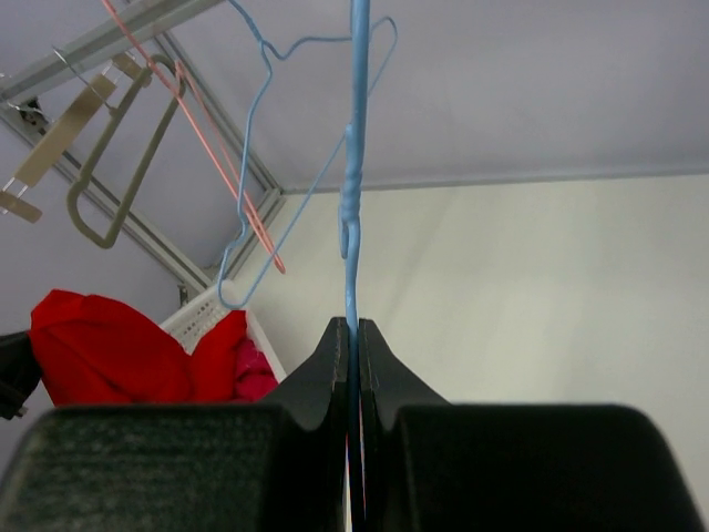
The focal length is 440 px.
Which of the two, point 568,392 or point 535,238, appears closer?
point 568,392

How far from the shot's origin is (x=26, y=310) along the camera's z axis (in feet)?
2.250

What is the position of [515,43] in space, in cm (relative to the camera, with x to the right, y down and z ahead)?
(22.2, -32.1, 60.8)

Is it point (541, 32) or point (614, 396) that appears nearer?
point (614, 396)

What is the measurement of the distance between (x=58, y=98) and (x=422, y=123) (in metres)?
0.583

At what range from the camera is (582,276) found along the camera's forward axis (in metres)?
0.592

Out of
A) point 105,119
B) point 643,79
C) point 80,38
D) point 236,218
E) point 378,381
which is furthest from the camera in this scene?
point 236,218

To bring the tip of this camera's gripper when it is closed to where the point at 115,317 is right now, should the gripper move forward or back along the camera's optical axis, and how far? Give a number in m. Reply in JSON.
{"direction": "forward", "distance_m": 0.345}

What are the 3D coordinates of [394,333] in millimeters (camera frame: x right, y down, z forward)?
(55, 95, 665)

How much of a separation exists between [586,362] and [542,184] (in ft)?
1.126

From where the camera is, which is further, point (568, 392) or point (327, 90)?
point (327, 90)

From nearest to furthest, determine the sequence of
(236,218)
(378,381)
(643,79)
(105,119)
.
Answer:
1. (378,381)
2. (643,79)
3. (105,119)
4. (236,218)

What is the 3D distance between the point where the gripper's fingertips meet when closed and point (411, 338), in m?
0.508

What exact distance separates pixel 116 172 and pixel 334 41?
0.450 m

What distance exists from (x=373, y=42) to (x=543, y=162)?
349 millimetres

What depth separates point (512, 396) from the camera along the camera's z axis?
52.6 cm

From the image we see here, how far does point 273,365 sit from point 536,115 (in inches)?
21.77

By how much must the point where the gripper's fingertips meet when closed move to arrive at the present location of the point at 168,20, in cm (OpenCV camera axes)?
(-16.6, -24.1, 23.0)

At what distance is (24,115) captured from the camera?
2.006 ft

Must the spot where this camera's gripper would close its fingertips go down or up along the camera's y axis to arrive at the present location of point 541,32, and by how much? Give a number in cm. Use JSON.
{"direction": "up", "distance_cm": 34.3}

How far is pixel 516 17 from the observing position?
1.903ft

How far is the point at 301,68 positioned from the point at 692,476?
0.807 metres

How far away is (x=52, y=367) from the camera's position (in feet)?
1.448

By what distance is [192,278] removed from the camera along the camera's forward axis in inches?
33.90

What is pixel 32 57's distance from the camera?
675 mm

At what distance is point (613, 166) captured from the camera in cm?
69.2

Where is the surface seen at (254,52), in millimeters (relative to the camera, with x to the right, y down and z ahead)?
(-198, -411, 813)
